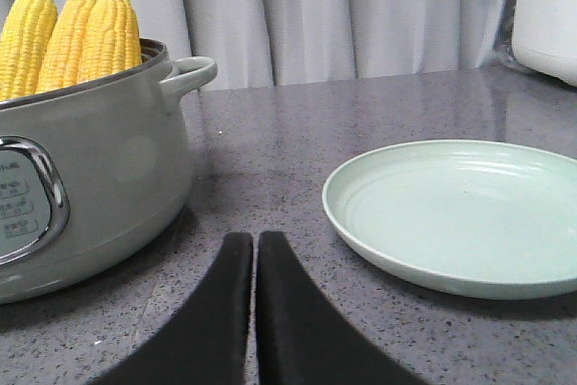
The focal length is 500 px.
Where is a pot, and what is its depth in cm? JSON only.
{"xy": [59, 180], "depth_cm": 28.2}
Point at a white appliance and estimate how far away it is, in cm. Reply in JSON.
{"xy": [544, 30], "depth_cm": 61.0}
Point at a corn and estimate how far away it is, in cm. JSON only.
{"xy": [28, 27], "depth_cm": 42.5}
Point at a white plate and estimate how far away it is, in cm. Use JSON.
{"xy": [467, 218], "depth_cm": 35.1}
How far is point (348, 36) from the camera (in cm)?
75.1
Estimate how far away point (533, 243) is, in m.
0.314
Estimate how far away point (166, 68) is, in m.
0.358
